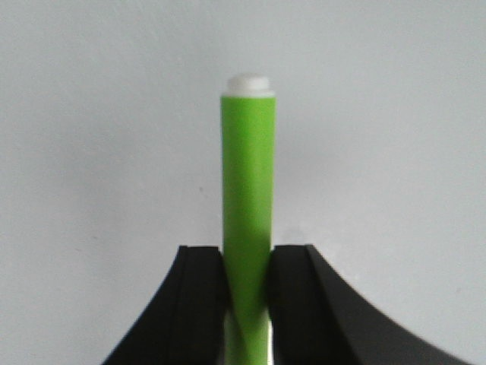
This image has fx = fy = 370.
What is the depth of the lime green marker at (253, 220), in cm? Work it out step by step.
True size ≈ 1.3 cm
Endpoints: (222, 220), (272, 220)
Size in the image = 272 - 222 = 50 px
Distance from the camera = focal length * true size / size in the image = 370 * 1.3 / 50 = 9.6 cm
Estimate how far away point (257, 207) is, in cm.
9.7
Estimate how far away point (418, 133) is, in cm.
18.9
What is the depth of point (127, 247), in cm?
19.0
